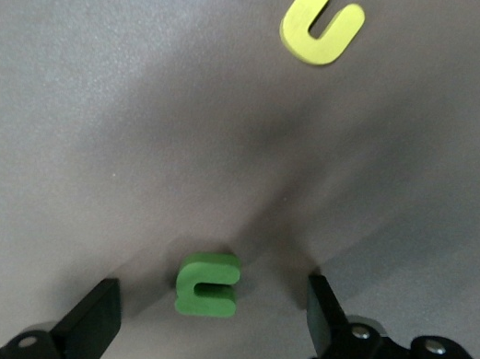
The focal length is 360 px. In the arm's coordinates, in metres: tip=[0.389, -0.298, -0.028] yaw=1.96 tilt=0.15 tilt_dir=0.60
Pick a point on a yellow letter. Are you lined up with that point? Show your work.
Yellow letter: pixel (316, 51)
Spot straight below the gripper: (213, 286)
Error right in the picture ≈ 0.039 m
Error up in the picture ≈ 0.103 m
Picture right, in the arm's axes = (cos(yaw), sin(yaw)) = (cos(1.96), sin(1.96)) = (-0.379, 0.925)
Picture up, in the arm's axes = (-sin(yaw), cos(yaw)) = (-0.925, -0.379)
Move = error right × picture right + error up × picture up = 0.039 × (-0.379, 0.925) + 0.103 × (-0.925, -0.379) = (-0.110, -0.003) m
New position = tip + move = (0.389, -0.298) + (-0.110, -0.003) = (0.279, -0.301) m
Length of the move = √((-0.110)² + (-0.003)²) = 0.110 m
Lined up (within 0.02 m)? 0.110 ≥ 0.02, so no
